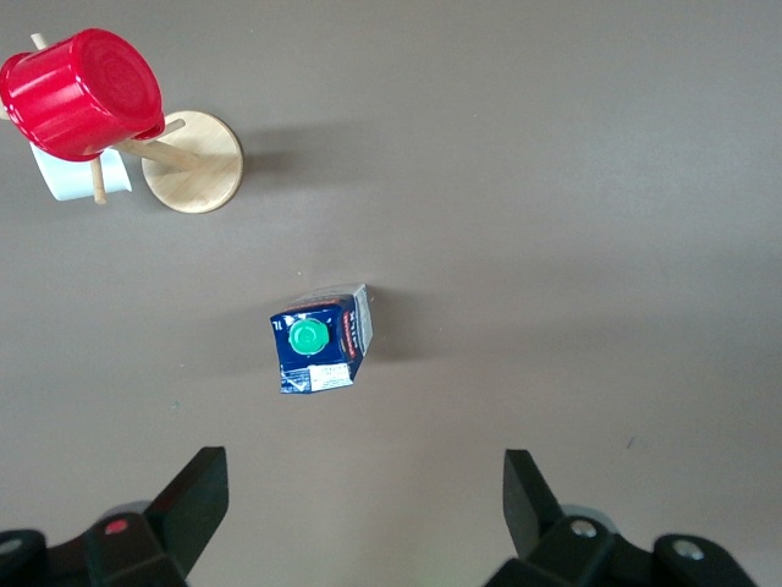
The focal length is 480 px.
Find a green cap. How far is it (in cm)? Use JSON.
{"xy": [308, 336], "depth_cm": 42.6}
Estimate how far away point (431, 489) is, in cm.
66.3
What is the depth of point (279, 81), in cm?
58.5
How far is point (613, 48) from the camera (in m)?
0.57
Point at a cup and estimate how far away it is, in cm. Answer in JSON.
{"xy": [69, 180], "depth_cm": 43.9}
